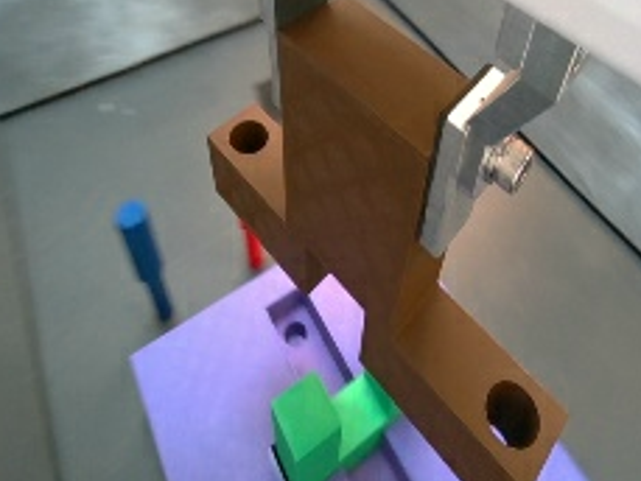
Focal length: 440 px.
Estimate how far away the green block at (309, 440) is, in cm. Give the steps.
Physical size ≈ 5.7 cm
Edge pixels: (288, 389), (326, 479)
Size in the image = √((326 − 288)² + (479 − 389)²) = 98 px
Depth = focal length × physical size / size in the image = 440 × 5.7 / 98 = 25.6 cm
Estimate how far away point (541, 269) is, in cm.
43.8
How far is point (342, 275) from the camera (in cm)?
18.2
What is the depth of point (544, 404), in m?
0.164
